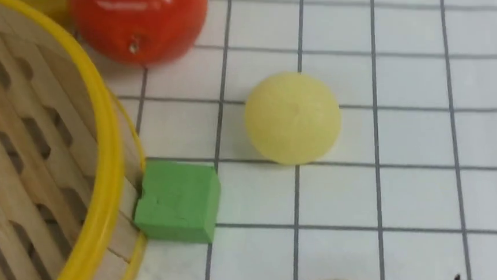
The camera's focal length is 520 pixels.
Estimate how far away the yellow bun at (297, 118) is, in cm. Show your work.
True size: about 5.5 cm
Endpoints: (245, 118), (340, 118)
Size in pixels = 340 - 245 = 95 px
Distance from the camera = focal length * true size / size in pixels = 520 * 5.5 / 95 = 30.1 cm
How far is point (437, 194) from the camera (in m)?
0.308
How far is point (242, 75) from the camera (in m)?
0.336
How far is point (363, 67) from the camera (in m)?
0.340
